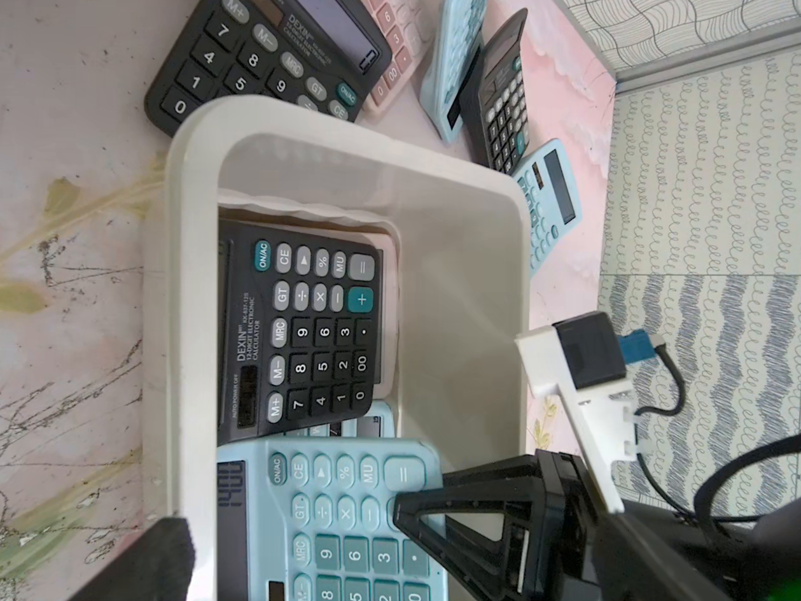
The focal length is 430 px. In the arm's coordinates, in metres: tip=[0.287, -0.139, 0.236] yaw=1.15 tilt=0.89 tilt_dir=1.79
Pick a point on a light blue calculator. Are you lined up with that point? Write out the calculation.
Light blue calculator: pixel (352, 561)
Going straight down, the gripper lands at: (133, 395)
Offset right in the image ≈ 0.087 m
Offset up in the image ≈ -0.087 m
Image right, in the arm's axes = (cos(yaw), sin(yaw)) = (cos(1.15), sin(1.15)) = (0.408, 0.913)
Image up, in the arm's axes = (-sin(yaw), cos(yaw)) = (-0.913, 0.408)
Move = offset right × image right + offset up × image up = 0.087 × (0.408, 0.913) + (-0.087) × (-0.913, 0.408) = (0.115, 0.044) m
New position = tip + move = (0.287, -0.139) + (0.115, 0.044) = (0.402, -0.095) m
Distance to move = √(0.115² + 0.044²) = 0.123 m
Lined up (within 0.02 m)? 0.123 ≥ 0.02, so no
